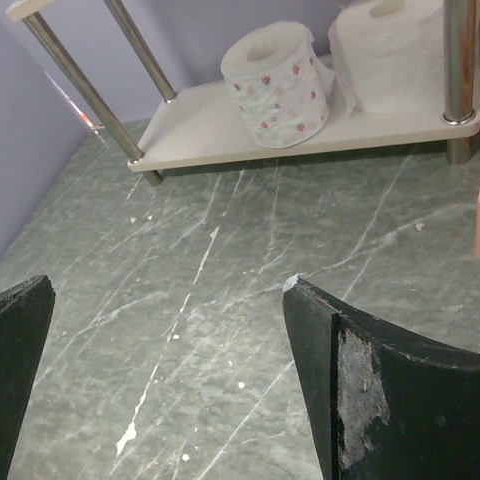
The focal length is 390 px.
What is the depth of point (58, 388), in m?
0.552
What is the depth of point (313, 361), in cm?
11.9
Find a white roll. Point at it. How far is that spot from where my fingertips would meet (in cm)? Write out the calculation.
Where the fingertips would meet: at (174, 281), depth ≈ 14.9 cm
White roll: at (278, 82), depth ≈ 44.8 cm
Forward = object depth - fingertip depth = 44.8 - 14.9 = 29.9 cm
Right of the fingertips ≈ 11.3 cm
Down from the fingertips ≈ -19.4 cm
Distance = √(forward² + right² + down²) = √(29.9² + 11.3² + (-19.4)²) = 37.4 cm
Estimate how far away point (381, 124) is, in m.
0.466
